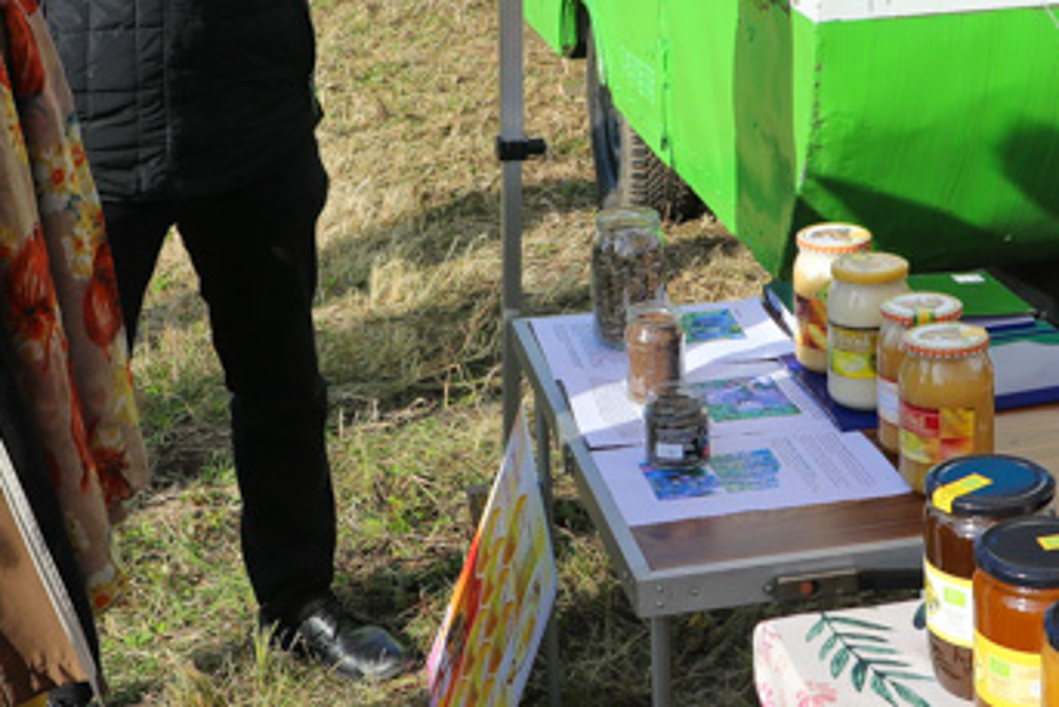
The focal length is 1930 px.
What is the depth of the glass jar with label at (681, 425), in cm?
242.4
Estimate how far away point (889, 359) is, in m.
2.37
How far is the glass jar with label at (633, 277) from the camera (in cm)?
288.9
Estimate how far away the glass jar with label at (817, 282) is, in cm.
267.2
